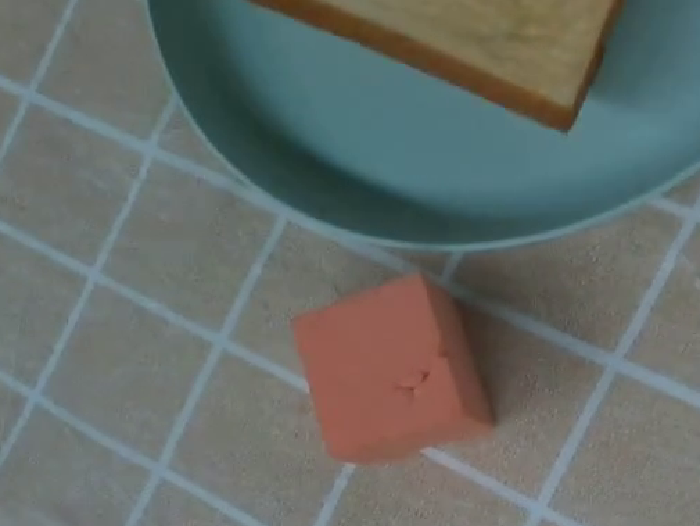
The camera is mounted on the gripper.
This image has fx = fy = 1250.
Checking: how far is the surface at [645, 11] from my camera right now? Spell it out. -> thirty-three centimetres
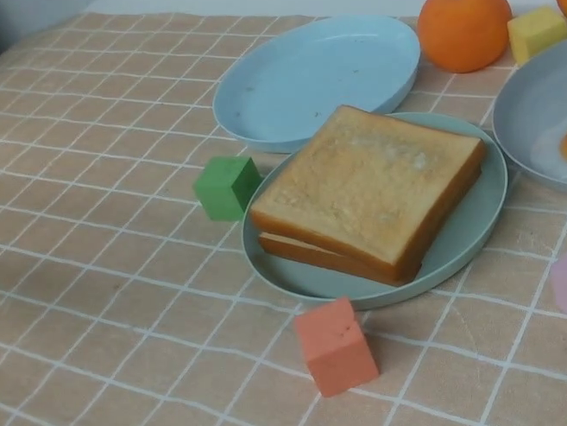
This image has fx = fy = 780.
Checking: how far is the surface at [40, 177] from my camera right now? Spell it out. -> seventy-four centimetres
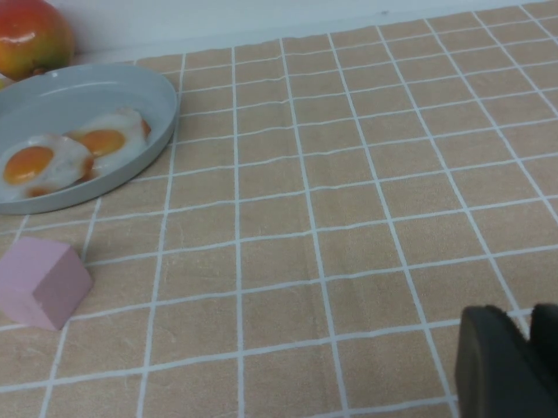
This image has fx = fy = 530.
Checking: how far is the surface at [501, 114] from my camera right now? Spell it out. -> thirty-eight centimetres
